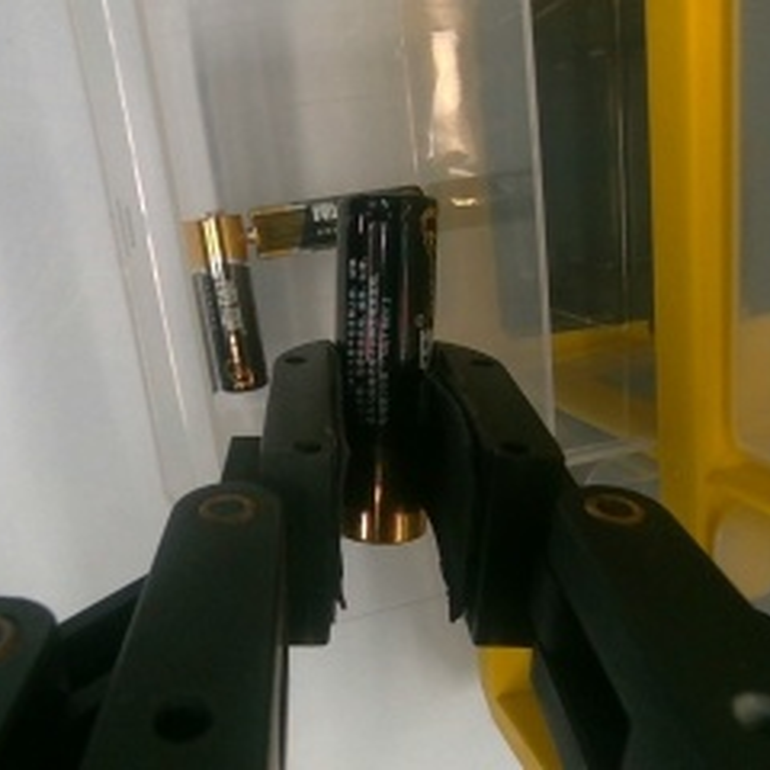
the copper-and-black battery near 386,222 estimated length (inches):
2
